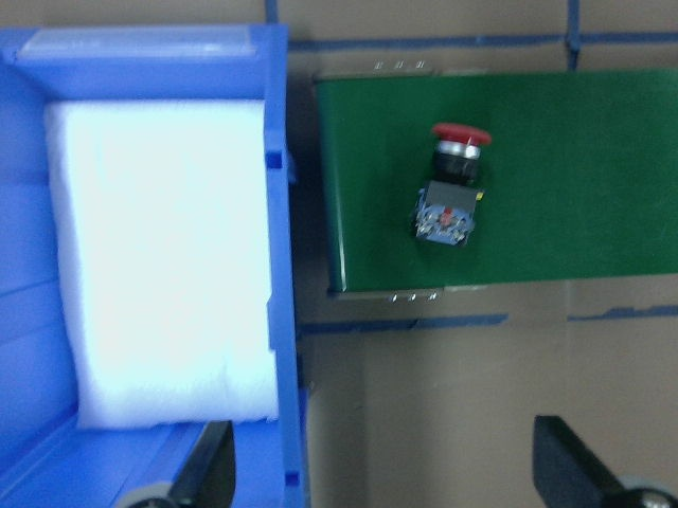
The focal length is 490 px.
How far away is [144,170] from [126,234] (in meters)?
0.049

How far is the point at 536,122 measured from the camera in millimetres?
332

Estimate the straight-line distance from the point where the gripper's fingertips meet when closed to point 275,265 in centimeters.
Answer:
12.9

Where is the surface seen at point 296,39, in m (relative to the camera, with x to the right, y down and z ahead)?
(-0.036, -0.171, 0.388)

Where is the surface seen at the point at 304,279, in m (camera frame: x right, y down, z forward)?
(-0.031, 0.020, 0.407)

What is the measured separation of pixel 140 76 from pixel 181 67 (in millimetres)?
32

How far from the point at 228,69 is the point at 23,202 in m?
0.166

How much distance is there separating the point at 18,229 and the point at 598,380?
0.471 meters

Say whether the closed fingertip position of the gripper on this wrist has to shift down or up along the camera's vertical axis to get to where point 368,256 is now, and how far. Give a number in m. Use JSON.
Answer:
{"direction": "up", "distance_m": 0.057}

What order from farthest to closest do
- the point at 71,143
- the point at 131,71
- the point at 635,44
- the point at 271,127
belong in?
the point at 635,44, the point at 71,143, the point at 131,71, the point at 271,127

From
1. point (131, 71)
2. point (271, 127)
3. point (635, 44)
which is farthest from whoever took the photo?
point (635, 44)

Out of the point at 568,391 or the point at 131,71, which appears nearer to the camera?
the point at 131,71

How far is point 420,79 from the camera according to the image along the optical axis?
324mm

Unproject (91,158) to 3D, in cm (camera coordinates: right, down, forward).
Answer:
(-18.3, -7.1, 35.8)

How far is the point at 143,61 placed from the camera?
321 mm

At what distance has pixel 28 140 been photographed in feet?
1.112

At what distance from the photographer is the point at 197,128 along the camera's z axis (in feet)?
1.181

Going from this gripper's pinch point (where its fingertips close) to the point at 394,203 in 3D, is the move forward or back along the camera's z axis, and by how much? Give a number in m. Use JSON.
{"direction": "forward", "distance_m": 0.172}

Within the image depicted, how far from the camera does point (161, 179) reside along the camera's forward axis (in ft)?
1.185

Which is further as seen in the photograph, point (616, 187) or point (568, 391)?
point (568, 391)

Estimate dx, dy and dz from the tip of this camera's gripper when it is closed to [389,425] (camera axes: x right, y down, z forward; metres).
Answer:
(0.029, 0.090, 0.265)

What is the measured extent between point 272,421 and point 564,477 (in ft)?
0.972

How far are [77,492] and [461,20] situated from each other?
17.19 inches

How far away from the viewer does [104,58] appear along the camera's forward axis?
319 mm

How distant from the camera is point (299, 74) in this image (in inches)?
15.37

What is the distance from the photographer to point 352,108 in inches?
12.78

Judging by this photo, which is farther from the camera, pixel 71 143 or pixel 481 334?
pixel 481 334
